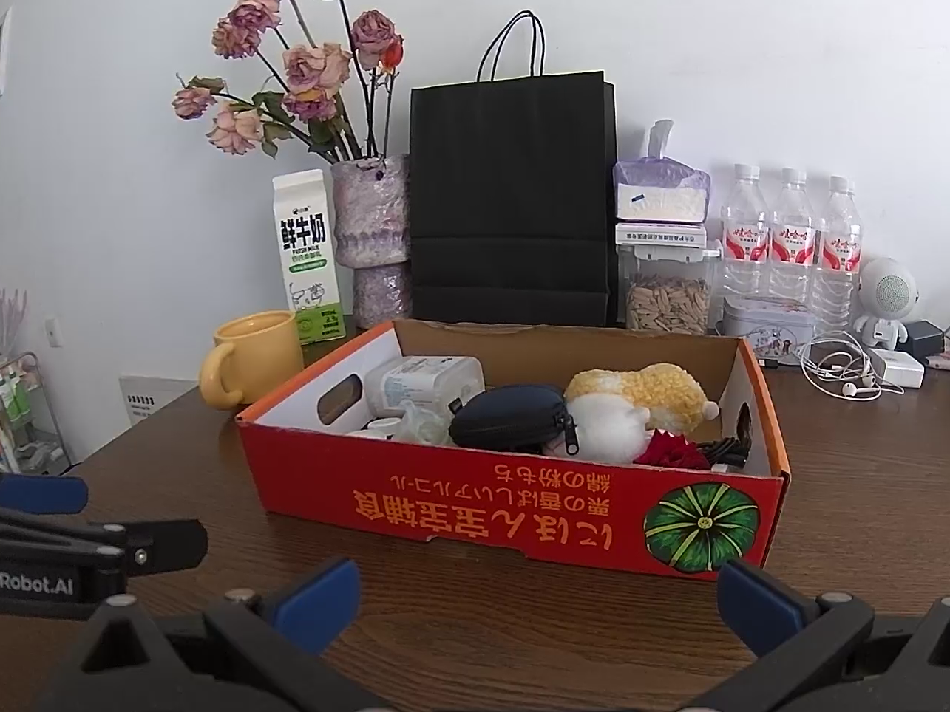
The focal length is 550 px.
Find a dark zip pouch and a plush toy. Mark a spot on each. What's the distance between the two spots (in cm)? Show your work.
Dark zip pouch: pixel (508, 416), depth ≈ 31.6 cm
Plush toy: pixel (668, 390), depth ≈ 36.9 cm
Difference across the image ≈ 10.8 cm
Depth difference = 36.9 - 31.6 = 5.3 cm
Total distance = sqrt(difference across the image^2 + depth difference^2) = sqrt(10.8^2 + 5.3^2) = 12.0 cm
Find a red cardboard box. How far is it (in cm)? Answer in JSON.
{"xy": [561, 510], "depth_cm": 28.1}
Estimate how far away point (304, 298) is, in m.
0.664
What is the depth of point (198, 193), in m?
0.819
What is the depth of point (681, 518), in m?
0.267
